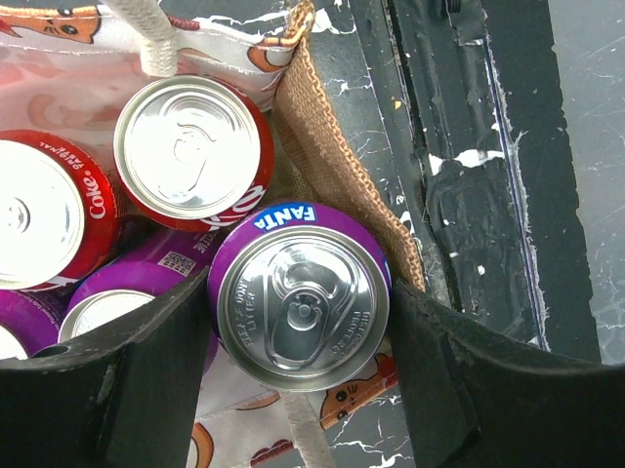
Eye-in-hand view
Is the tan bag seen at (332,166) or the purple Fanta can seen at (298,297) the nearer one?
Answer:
the purple Fanta can
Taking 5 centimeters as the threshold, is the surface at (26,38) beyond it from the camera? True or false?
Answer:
true
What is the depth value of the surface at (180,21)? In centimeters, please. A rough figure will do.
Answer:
roughly 10 centimeters
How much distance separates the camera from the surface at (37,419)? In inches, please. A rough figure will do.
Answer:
roughly 2 inches
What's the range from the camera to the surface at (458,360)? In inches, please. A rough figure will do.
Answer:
roughly 3 inches
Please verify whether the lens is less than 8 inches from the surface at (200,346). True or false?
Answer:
true
